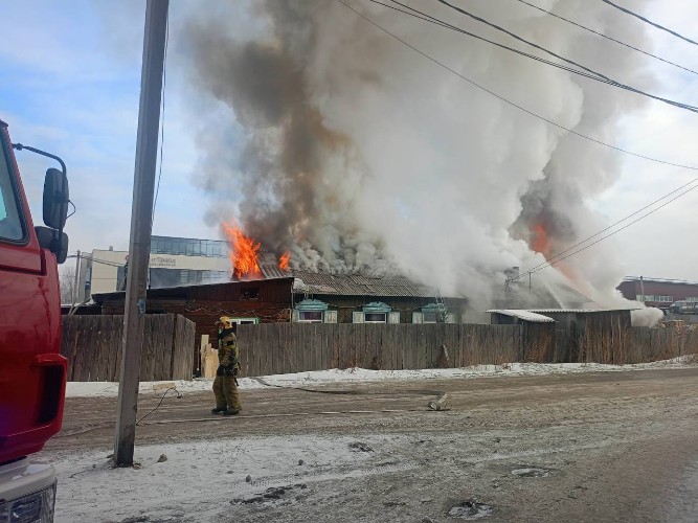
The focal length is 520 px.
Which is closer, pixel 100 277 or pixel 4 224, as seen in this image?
pixel 4 224

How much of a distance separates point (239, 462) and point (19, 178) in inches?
154

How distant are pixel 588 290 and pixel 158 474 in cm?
3644

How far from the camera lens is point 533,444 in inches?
265

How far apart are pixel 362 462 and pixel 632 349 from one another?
72.2ft

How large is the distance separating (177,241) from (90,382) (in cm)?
4274

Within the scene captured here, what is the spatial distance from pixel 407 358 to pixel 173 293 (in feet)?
31.8

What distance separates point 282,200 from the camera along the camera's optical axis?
30594mm

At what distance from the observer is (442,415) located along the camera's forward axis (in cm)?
884

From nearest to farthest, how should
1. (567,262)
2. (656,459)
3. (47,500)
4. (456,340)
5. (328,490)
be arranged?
(47,500)
(328,490)
(656,459)
(456,340)
(567,262)

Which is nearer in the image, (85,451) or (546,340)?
(85,451)

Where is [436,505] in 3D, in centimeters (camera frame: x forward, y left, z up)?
(448, -76, -212)

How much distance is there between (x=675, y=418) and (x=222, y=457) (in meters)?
7.61

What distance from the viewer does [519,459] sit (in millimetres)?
5984

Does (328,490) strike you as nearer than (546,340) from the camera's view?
Yes

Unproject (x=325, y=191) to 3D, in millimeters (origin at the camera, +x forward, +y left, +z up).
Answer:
(32219, 1437, 4345)

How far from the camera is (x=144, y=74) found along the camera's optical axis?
5438 mm

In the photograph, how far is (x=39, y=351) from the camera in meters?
2.32

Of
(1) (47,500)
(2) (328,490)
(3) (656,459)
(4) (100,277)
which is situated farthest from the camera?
(4) (100,277)

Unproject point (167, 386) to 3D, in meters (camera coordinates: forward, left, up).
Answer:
(11.98, 4.20, -2.90)

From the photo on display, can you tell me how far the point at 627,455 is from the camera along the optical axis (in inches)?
246

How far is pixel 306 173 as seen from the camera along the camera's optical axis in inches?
1222

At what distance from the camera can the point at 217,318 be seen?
21.0 meters
